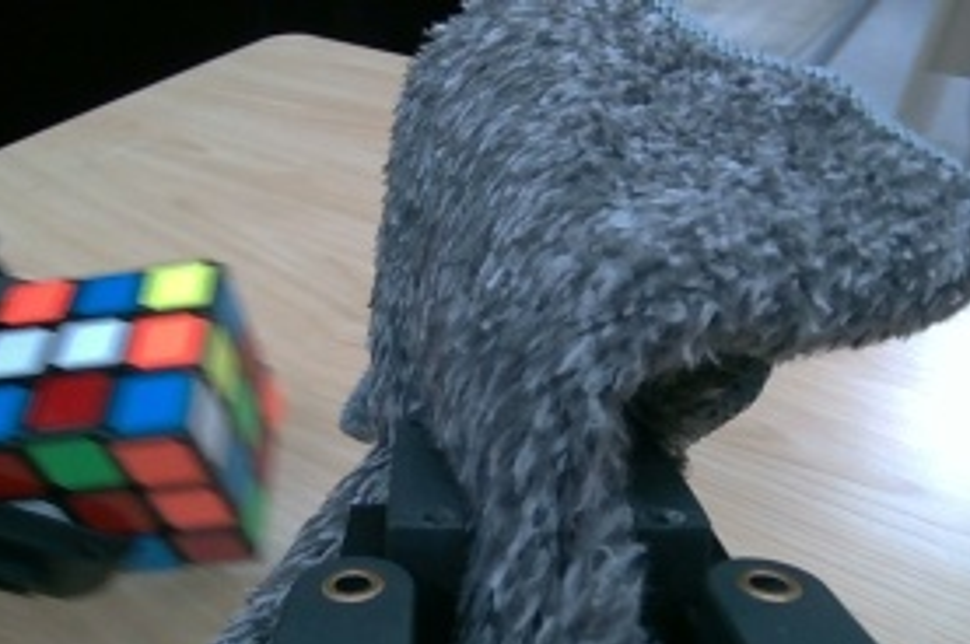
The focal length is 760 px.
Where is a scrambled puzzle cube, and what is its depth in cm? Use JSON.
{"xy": [113, 425], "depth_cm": 16.3}
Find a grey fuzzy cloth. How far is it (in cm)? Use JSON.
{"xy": [670, 222], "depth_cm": 7.7}
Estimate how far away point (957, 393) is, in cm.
29.1
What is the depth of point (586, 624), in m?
0.07
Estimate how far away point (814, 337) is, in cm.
8.1
